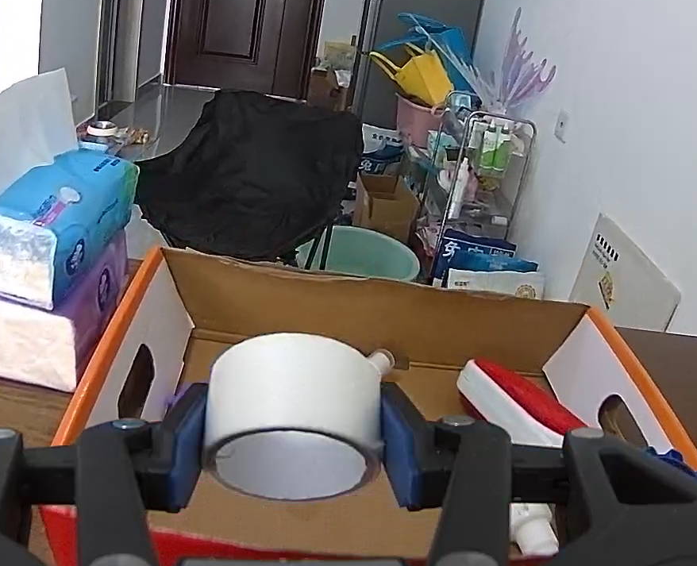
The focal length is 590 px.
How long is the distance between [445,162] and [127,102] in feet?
7.918

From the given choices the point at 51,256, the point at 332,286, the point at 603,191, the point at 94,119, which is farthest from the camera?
the point at 94,119

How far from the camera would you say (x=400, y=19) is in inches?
97.98

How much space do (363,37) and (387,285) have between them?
2.663 m

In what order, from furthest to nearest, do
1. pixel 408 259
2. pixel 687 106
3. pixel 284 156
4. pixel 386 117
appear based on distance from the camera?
pixel 386 117
pixel 408 259
pixel 284 156
pixel 687 106

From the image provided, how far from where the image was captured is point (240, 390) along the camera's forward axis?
126 mm

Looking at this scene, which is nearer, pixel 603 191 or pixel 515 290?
pixel 603 191

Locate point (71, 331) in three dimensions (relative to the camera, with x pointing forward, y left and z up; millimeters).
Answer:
(323, 162, -30)

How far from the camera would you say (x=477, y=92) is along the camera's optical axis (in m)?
2.115

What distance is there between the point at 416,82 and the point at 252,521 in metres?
2.410

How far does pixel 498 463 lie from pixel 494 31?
2.704m

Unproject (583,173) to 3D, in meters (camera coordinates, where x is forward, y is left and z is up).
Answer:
(1.570, -0.671, 0.300)

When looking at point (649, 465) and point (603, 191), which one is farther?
point (603, 191)

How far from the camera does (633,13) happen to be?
1317 mm

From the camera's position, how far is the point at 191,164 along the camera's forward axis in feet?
5.152

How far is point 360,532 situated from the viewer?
302mm

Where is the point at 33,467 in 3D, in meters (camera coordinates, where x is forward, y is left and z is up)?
(0.090, 0.054, -0.033)

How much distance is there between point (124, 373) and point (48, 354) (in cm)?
7.2

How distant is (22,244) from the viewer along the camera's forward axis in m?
0.294

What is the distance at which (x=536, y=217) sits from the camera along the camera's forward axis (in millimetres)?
1855

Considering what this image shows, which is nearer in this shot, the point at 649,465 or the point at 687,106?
the point at 649,465

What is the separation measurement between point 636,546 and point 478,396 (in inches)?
12.35

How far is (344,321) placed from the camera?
1.385 feet
